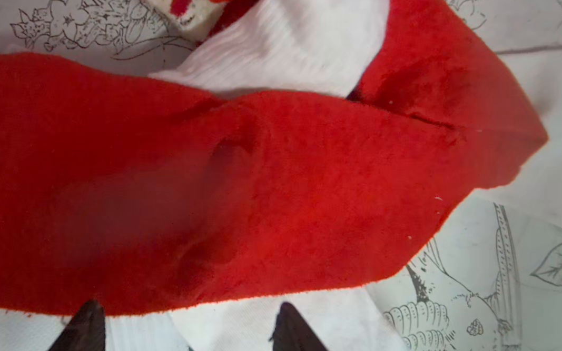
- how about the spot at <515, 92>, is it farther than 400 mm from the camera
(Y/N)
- N
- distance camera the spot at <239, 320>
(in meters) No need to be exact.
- 0.17 m
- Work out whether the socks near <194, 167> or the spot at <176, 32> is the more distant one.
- the spot at <176, 32>
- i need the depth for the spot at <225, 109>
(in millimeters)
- 121 mm
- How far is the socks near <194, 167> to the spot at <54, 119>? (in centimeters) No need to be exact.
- 5 cm
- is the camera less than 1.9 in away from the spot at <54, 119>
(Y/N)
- N
